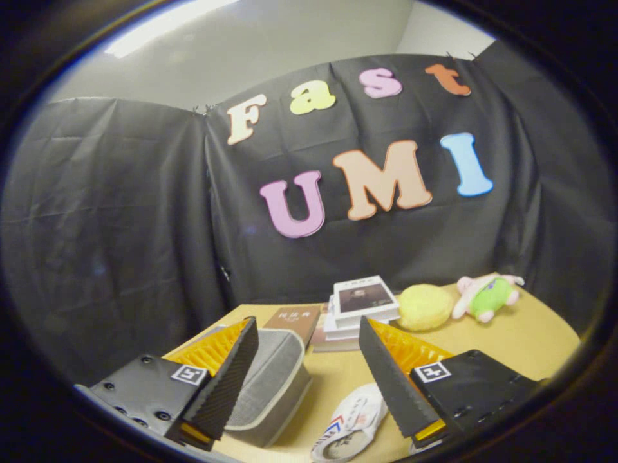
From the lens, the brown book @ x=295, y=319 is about 24.7in away.
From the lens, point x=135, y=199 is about 29.4in away.
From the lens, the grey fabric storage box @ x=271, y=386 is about 9.0in away.
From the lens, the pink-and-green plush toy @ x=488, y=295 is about 14.8in away.
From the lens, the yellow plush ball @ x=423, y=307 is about 18.1in away.
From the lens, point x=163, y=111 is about 34.7in away.
